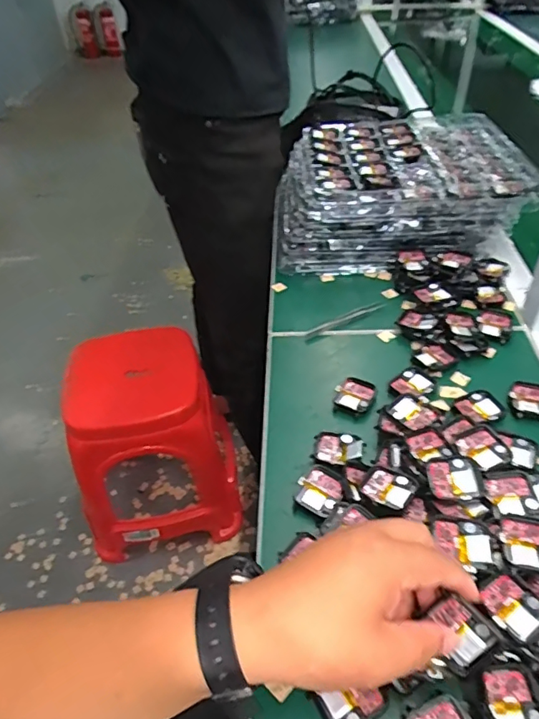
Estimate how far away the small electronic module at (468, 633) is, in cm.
30.5
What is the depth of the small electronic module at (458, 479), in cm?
40.3
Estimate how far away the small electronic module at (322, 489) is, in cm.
43.3
